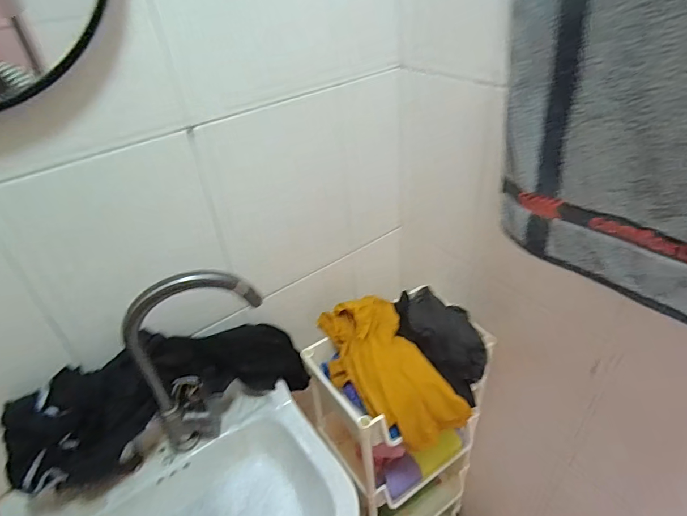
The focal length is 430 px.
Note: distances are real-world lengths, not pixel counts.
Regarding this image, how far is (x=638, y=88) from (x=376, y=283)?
0.683 m

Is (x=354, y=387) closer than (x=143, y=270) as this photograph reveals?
No

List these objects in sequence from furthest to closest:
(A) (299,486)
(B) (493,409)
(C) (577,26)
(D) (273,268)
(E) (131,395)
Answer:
(B) (493,409), (D) (273,268), (A) (299,486), (E) (131,395), (C) (577,26)

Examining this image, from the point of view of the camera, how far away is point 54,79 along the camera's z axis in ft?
1.610

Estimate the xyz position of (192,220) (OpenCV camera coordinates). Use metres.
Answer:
(-0.241, -0.060, 0.687)

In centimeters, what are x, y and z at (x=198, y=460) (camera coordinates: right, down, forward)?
(-26.0, 36.2, 77.2)

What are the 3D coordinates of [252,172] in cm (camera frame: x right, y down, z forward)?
(-15.3, -14.4, 72.5)

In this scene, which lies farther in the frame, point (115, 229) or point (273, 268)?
point (273, 268)

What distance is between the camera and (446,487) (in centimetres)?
120.8

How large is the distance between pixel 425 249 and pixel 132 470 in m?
0.764

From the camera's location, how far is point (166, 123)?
0.589m

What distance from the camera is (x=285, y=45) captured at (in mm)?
686

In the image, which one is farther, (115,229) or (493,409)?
(493,409)

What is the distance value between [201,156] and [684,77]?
22.59 inches

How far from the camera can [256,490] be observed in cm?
77.3

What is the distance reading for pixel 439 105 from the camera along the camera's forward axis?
0.833m

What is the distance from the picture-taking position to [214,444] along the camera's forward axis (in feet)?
2.546

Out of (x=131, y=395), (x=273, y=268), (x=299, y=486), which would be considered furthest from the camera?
(x=273, y=268)

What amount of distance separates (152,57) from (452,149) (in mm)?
606

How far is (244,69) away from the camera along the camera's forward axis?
65.1cm

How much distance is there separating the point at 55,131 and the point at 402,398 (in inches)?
25.27

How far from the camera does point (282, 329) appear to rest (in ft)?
2.850

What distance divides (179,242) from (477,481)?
1157mm
